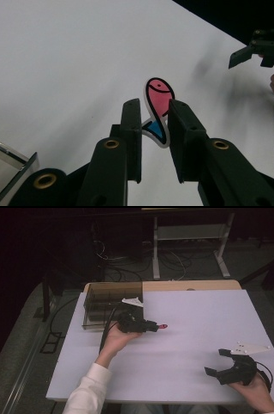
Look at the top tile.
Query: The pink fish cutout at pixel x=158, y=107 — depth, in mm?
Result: 99 mm
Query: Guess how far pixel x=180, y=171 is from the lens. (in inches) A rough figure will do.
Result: 3 in
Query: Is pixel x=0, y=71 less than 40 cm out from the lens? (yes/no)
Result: yes
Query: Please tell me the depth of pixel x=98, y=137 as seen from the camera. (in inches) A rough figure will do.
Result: 8 in
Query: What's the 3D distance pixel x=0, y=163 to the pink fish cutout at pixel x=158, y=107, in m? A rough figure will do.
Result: 0.16 m
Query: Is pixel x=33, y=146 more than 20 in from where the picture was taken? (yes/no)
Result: no
